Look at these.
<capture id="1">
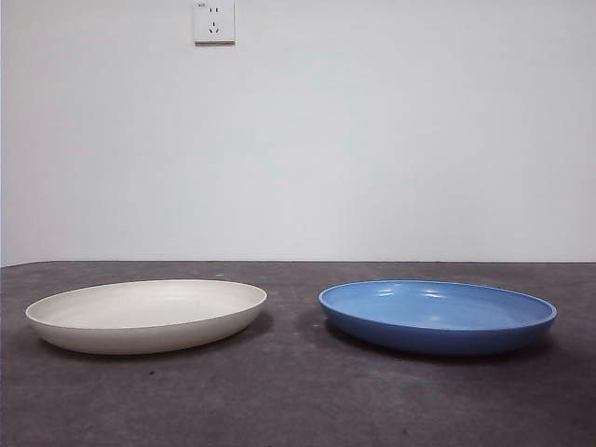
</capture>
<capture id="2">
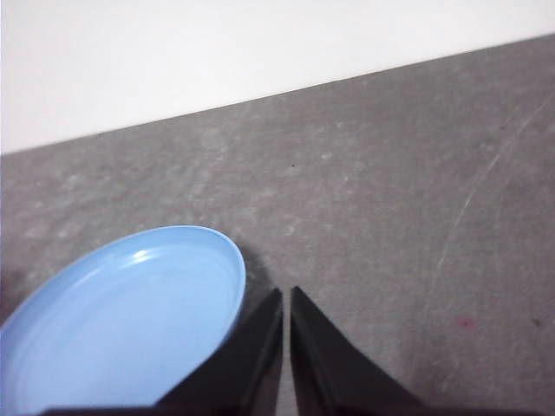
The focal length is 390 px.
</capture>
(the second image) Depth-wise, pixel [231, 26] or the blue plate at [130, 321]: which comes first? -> the blue plate at [130, 321]
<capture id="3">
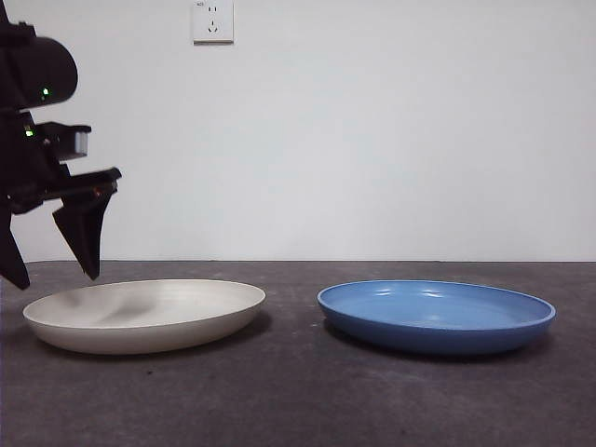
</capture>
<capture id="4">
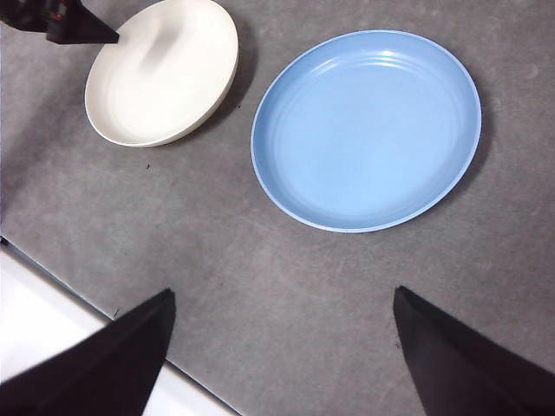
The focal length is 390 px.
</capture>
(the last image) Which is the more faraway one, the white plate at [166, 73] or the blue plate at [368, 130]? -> the white plate
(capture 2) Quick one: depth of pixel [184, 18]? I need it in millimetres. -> 646 millimetres
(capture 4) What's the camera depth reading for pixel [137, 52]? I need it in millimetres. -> 502 millimetres
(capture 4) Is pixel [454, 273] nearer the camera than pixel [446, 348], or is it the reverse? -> pixel [446, 348]
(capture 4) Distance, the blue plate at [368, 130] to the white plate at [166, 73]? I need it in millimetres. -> 257 millimetres
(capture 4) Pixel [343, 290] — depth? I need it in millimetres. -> 327 millimetres
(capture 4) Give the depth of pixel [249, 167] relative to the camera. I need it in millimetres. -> 396 millimetres
